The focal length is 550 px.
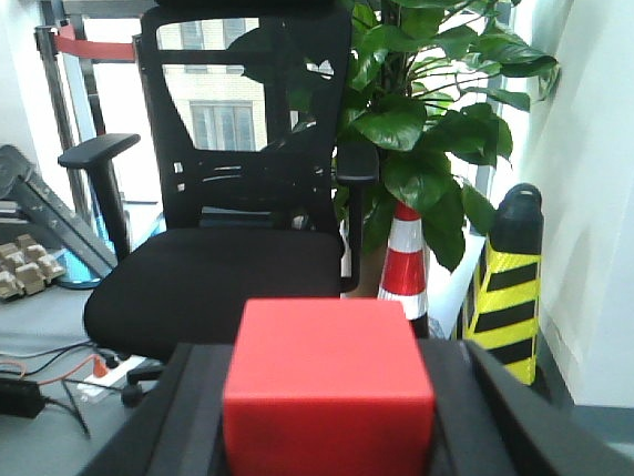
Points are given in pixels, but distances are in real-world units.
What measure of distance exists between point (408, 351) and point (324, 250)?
1.161 metres

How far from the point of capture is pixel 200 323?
1.098 metres

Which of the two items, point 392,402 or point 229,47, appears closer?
point 392,402

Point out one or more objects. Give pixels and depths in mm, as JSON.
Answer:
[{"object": "magnetic block", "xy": [328, 408], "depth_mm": 79}]

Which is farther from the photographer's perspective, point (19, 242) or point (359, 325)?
point (19, 242)

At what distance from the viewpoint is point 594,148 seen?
1223 mm

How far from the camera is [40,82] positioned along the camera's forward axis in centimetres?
201.1

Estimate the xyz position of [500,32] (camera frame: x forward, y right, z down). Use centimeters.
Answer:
(159.3, 52.8, -59.2)

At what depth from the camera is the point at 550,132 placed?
147.1 cm

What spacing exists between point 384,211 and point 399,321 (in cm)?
130.6

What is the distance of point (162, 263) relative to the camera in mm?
1277

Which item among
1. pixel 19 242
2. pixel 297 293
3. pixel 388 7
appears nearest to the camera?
pixel 297 293

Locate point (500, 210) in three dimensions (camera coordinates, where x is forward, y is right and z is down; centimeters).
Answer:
(130.3, 43.2, -6.5)

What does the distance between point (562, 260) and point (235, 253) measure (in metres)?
0.809

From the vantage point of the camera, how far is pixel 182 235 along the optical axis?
56.14 inches

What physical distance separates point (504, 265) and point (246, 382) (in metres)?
1.299

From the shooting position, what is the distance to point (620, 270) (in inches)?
45.36

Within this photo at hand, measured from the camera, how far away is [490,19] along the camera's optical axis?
1.581 m
